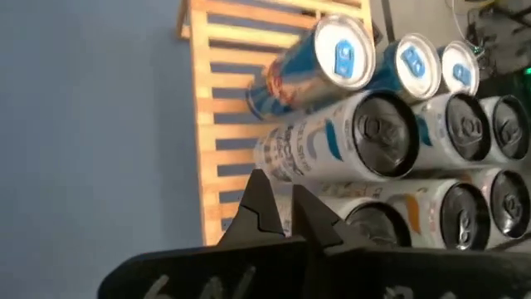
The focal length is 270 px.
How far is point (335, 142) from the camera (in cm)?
15.9
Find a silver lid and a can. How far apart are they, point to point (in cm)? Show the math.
Silver lid: at (509, 194), depth ≈ 20.9 cm
Can: at (323, 70), depth ≈ 17.7 cm
Offset across the image ≈ 17.6 cm
Depth offset = 20.9 − 17.7 = 3.2 cm
Straight-line distance = √(offset across the image² + depth offset²) = √(17.6² + 3.2²) = 17.9 cm
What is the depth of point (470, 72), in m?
0.238
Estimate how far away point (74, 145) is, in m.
0.365
